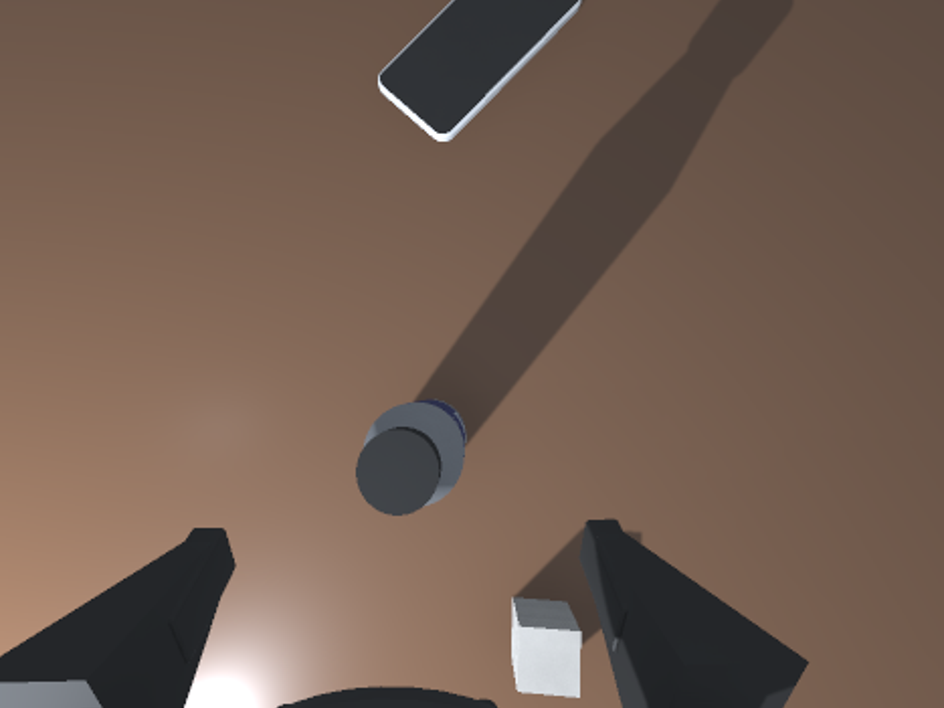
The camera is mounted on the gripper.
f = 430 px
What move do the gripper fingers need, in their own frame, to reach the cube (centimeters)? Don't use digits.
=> seven centimetres to the right, fifteen centimetres down, six centimetres forward
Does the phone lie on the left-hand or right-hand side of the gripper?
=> right
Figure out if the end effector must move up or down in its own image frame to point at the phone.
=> up
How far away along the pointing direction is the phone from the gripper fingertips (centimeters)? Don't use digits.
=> twenty-nine centimetres
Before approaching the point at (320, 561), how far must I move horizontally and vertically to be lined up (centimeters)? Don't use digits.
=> seven centimetres to the left, fourteen centimetres down
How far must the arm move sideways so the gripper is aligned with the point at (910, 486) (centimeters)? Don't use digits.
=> thirty-one centimetres to the right
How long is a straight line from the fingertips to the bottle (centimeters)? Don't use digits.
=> three centimetres
